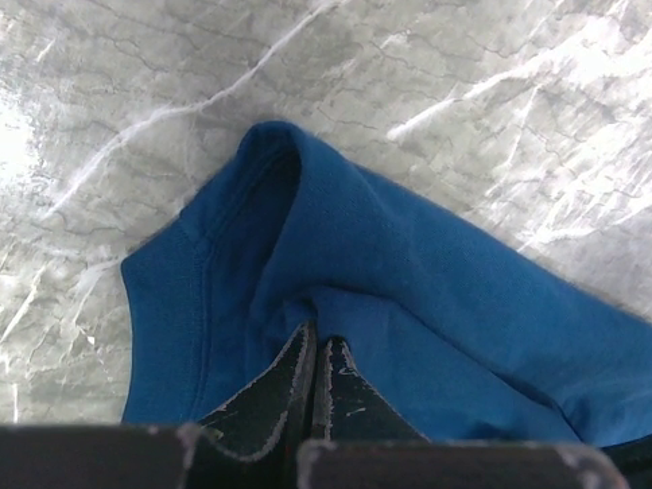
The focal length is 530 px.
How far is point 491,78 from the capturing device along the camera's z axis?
0.566 feet

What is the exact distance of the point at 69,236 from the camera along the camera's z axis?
0.152 m

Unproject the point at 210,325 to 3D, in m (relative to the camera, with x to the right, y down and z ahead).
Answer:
(-0.038, 0.026, 0.172)

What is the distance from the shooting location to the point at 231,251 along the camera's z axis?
0.165 meters

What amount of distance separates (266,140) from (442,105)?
0.059 m

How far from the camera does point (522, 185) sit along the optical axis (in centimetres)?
19.7

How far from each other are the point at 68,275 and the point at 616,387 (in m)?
0.254

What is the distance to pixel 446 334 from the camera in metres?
0.197

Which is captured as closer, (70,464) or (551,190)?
(70,464)

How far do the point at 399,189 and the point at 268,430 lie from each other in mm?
115

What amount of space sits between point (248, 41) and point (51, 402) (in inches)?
5.18

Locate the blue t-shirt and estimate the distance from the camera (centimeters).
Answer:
(453, 313), 19.4 centimeters

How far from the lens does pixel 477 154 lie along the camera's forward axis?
18.4 cm

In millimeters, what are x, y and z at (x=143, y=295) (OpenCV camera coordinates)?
(-57, 16, 164)

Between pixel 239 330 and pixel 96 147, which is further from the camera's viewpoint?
pixel 239 330

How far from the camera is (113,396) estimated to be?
7.13 inches

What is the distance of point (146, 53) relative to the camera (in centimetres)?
13.8
